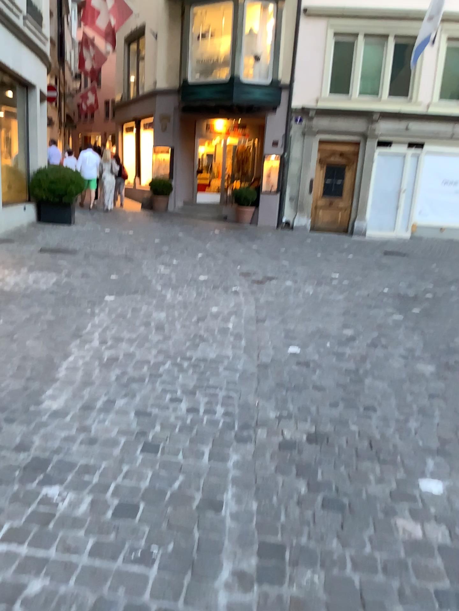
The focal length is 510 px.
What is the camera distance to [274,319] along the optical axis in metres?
4.40

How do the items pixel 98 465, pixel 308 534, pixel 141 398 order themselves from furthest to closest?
pixel 141 398
pixel 98 465
pixel 308 534

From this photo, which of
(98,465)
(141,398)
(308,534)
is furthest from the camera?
(141,398)

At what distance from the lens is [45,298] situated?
14.6 ft

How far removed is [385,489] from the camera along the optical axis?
2.09 meters

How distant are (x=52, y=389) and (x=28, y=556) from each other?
126 cm

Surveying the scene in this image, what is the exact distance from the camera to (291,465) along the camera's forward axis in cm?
224

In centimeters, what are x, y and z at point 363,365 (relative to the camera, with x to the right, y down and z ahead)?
(93, 46, 349)

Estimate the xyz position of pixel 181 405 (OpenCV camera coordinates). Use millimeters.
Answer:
(-252, 576, 2725)

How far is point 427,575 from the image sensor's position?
1.66 metres

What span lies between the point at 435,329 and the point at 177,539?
10.8 ft

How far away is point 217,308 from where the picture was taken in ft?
15.2

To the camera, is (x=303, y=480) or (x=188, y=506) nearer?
(x=188, y=506)

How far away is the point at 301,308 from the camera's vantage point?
4793 millimetres

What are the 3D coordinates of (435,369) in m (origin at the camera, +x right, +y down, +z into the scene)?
(1.41, 0.49, 3.45)

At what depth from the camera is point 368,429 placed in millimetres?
2596

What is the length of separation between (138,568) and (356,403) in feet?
5.45

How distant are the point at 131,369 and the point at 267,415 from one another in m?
0.94

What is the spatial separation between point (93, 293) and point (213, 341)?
1559 millimetres

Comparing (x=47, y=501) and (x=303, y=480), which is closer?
(x=47, y=501)

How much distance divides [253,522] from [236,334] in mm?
2195

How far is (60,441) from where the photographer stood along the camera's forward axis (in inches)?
89.8
